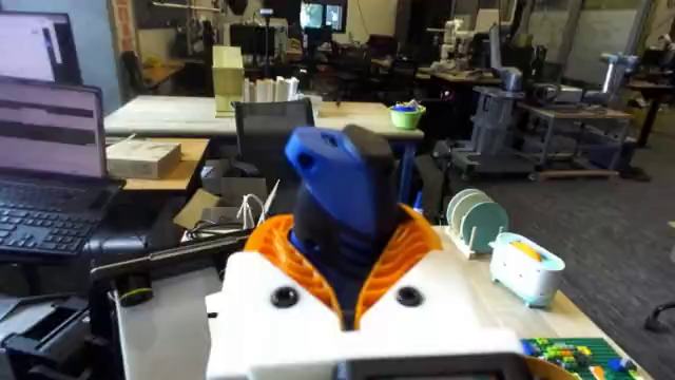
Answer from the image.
The distance separating the surface at x=551, y=245 and the surface at x=334, y=51 is roughly 3.49 m.
Seen from the camera, the surface at x=574, y=148 lies at a depth of 3.97 m.
Measured from the camera, the surface at x=208, y=114 is 2.37 m away.
The distance from the camera to the surface at x=138, y=117 is 2.19 m.
Between the surface at x=331, y=109 and the surface at x=138, y=117, the distance is 1.19 m.
Looking at the surface at x=210, y=292 and the surface at x=551, y=245, what sits nearer the lens is the surface at x=210, y=292.
Of the surface at x=331, y=109 and the surface at x=334, y=51, the one with the larger depth is the surface at x=334, y=51.
